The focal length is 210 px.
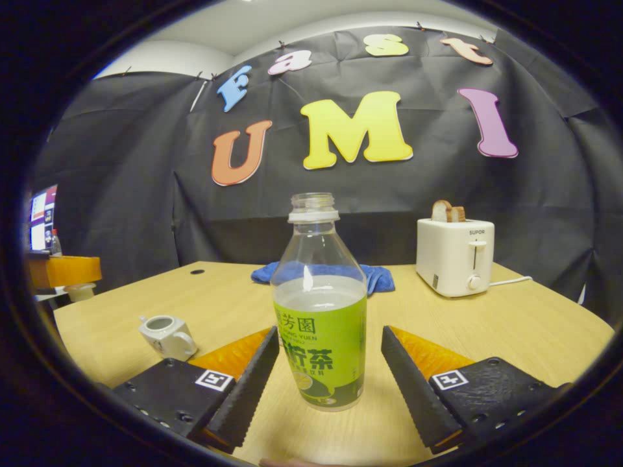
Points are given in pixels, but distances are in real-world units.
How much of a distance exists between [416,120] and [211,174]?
2.900 ft

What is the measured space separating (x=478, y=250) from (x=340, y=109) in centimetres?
59.3

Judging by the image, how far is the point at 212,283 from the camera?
1.687ft

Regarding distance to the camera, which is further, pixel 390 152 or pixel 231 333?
pixel 390 152

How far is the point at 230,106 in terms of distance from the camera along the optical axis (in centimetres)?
85.4

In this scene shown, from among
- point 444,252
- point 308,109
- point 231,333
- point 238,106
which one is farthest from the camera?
point 238,106

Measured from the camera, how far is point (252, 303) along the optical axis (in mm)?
371

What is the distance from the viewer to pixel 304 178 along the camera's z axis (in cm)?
63.5

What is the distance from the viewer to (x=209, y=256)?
0.916 meters

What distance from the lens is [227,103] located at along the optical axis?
34.15 inches

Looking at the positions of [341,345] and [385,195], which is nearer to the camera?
[341,345]

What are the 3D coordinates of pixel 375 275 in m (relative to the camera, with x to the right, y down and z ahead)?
(0.132, 0.099, 0.413)

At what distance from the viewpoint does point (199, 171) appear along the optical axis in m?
0.932

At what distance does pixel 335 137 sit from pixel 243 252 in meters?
0.572

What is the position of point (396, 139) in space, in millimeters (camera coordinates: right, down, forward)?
(221, -291, 480)

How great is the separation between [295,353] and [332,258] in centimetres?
7.4

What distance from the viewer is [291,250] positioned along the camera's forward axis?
12.5 centimetres

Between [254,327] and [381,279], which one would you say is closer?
[254,327]

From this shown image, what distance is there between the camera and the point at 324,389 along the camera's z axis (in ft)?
0.348

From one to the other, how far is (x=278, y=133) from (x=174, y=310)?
708 millimetres

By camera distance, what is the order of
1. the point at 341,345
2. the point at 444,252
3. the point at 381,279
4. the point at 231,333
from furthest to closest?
1. the point at 381,279
2. the point at 444,252
3. the point at 231,333
4. the point at 341,345

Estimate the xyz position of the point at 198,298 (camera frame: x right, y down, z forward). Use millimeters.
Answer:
(-256, 161, 398)

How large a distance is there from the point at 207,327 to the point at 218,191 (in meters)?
0.734
